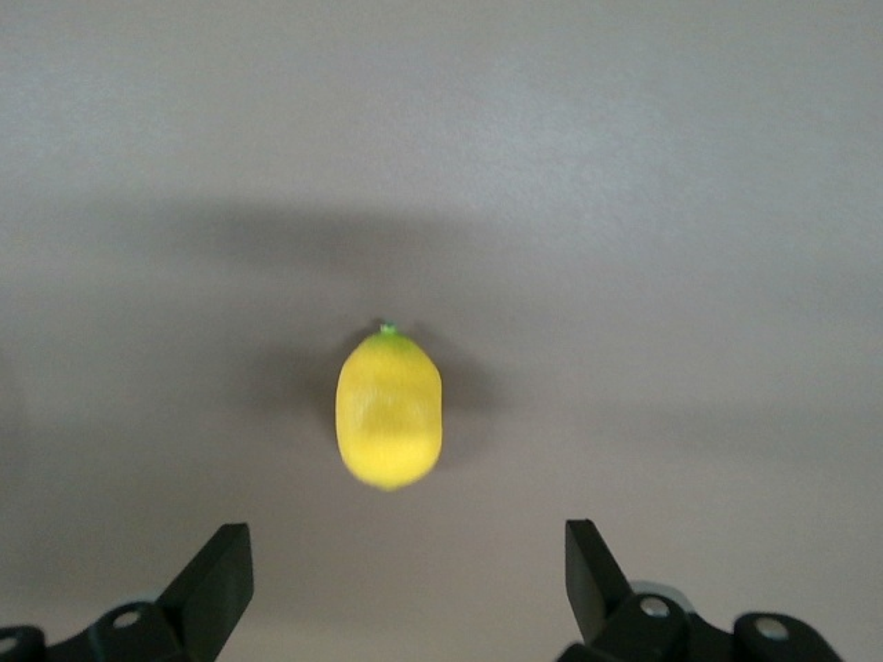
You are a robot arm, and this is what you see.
(1) gripper has to go left to reach the lemon seen at (388, 413)? Reply YES or NO.
Solution: YES
(2) Along the direction of approach, how far does the lemon seen at (388, 413) lie ahead of the tips? Use m. Number only.
Solution: 0.11
